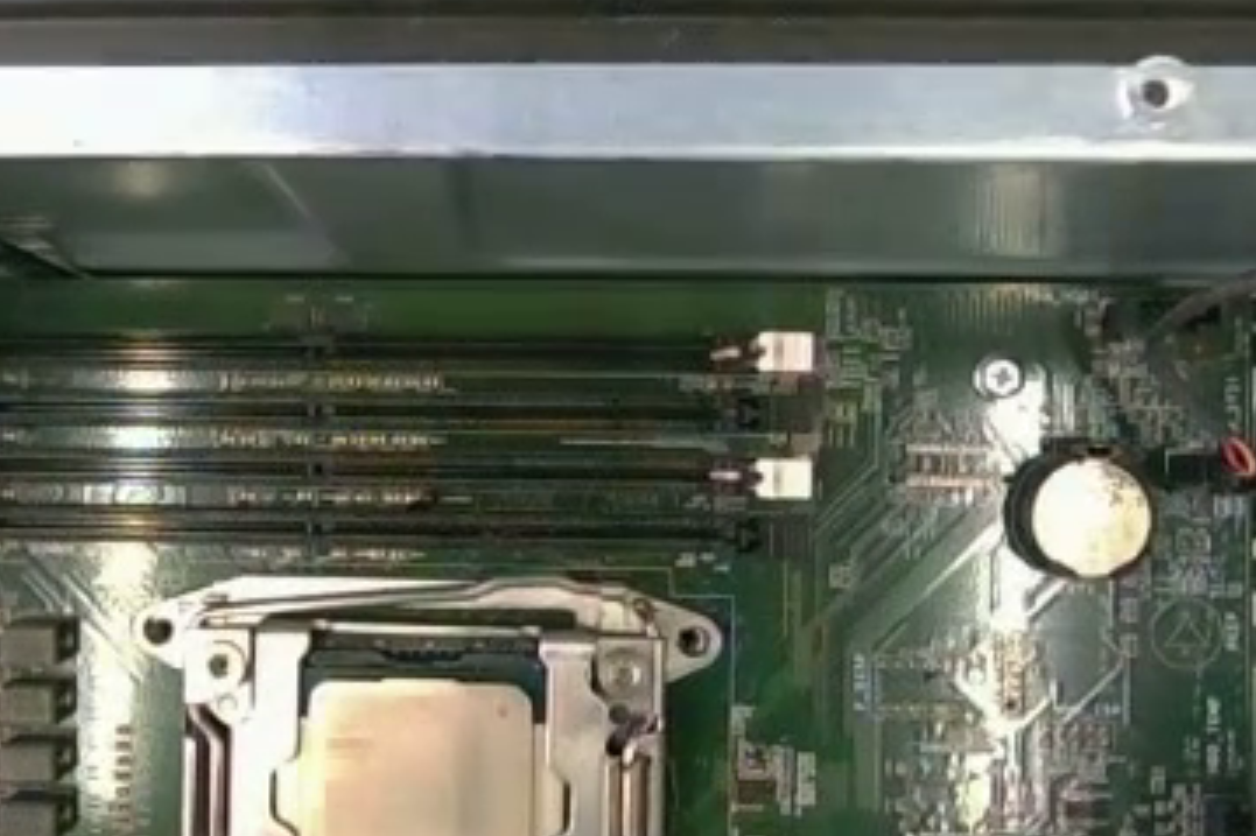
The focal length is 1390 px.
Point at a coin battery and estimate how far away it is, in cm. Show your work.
Pixel: (1075, 512)
Edge pixels: (1005, 515), (1152, 515)
Span in the image = 1152 − 1005 = 147 px
True span ≈ 2.4 cm
Distance = focal length × true span ÷ span in the image = 1390 × 2.4 ÷ 147 = 22.7 cm
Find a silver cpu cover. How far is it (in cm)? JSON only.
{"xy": [236, 792], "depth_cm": 24.0}
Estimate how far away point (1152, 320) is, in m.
0.237
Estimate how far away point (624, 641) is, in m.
0.238
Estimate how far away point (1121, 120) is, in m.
0.094
